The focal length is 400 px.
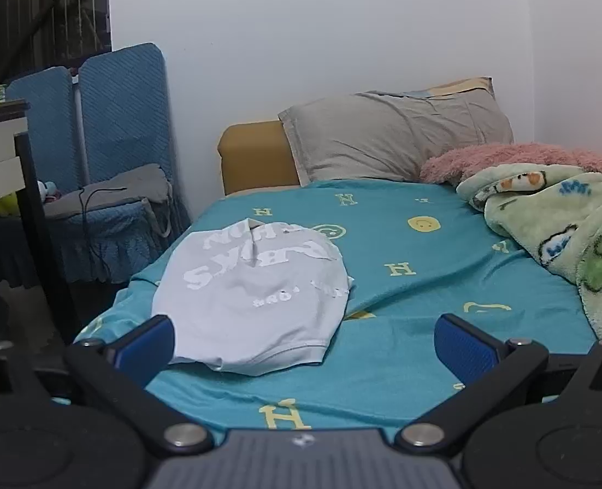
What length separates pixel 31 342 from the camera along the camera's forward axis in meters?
1.178

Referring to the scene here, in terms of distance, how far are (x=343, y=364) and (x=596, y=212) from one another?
0.463 metres

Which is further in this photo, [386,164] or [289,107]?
[289,107]

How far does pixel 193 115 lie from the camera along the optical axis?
1.362m

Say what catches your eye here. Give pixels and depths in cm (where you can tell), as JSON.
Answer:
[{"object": "pink fleece", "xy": [572, 161]}, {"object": "sheet", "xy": [414, 313], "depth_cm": 51.1}, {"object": "T-shirt", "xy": [253, 303], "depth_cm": 48.9}]

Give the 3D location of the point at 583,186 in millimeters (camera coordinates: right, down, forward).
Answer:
(510, -97, 598)

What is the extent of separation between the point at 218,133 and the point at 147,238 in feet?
1.571

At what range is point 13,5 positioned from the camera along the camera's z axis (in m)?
1.312

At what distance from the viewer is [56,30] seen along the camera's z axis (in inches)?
53.76

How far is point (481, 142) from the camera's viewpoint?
1081 mm

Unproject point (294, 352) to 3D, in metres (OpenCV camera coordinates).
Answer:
(-0.007, 0.115, 0.424)

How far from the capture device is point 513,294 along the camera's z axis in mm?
535

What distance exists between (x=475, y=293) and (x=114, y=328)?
51.4 cm

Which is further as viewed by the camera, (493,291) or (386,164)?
(386,164)

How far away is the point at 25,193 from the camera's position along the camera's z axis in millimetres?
760

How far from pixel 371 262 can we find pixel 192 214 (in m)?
0.998

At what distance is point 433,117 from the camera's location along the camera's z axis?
1.098m

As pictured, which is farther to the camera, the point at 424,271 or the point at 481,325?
the point at 424,271
